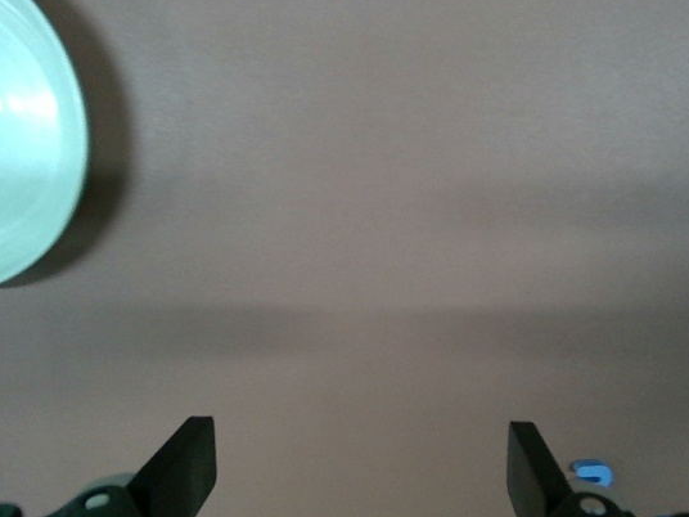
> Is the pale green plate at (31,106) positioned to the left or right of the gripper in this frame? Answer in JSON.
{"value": "left"}
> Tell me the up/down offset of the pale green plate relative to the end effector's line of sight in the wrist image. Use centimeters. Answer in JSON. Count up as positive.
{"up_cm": 13.8}
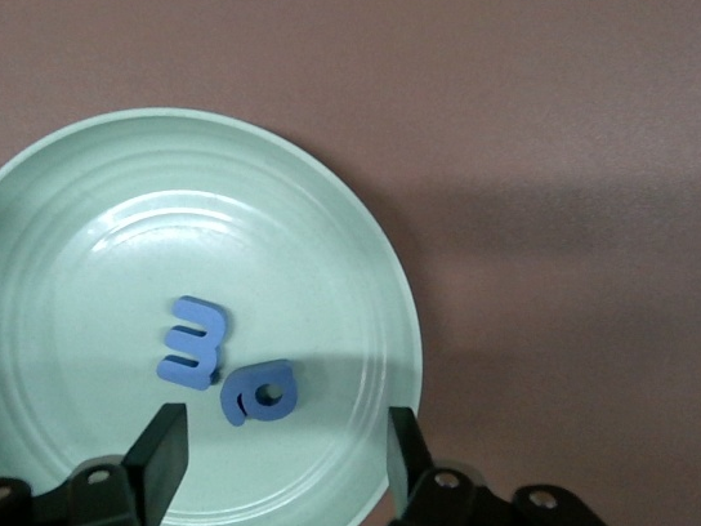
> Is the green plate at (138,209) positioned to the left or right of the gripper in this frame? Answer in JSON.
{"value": "left"}
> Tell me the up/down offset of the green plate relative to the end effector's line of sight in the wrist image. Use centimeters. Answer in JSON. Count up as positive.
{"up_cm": 7.7}
